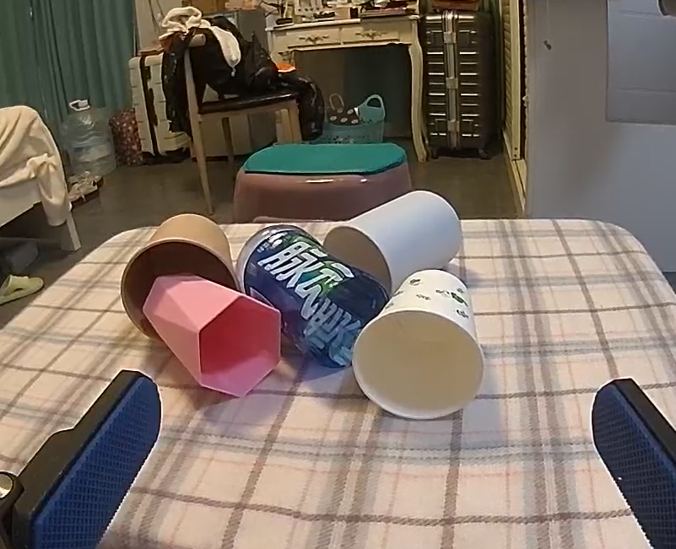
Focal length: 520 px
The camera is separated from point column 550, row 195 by 1.310m.
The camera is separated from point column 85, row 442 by 0.086m.
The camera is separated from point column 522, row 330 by 0.358m.
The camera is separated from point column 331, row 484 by 0.259m.
